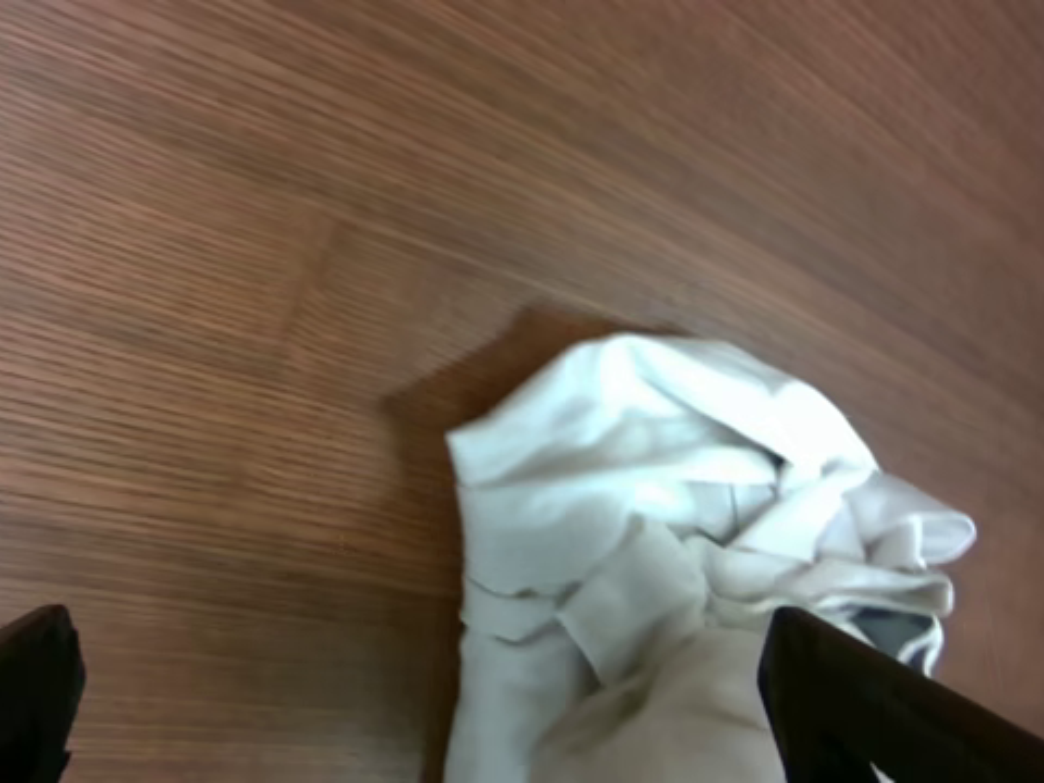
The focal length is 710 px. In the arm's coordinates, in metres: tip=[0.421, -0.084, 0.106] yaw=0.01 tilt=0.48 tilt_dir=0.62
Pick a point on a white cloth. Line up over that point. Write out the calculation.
White cloth: at (684, 503)
Where the gripper would land: (263, 440)
Gap right in the picture ≈ 0.129 m
Gap up in the picture ≈ -0.025 m
Picture right, in the arm's axes = (cos(yaw), sin(yaw)) = (cos(0.01), sin(0.01)) = (1.000, 0.010)
Picture up, in the arm's axes = (-sin(yaw), cos(yaw)) = (-0.010, 1.000)
Move = gap right × picture right + gap up × picture up = 0.129 × (1.000, 0.010) + (-0.025) × (-0.010, 1.000) = (0.129, -0.024) m
Target = tip + move = (0.421, -0.084) + (0.129, -0.024) = (0.550, -0.108) m
Distance to move = √(0.129² + (-0.024)²) = 0.131 m
Lined up before moving (within 0.02 m)? 0.131 ≥ 0.02, so no
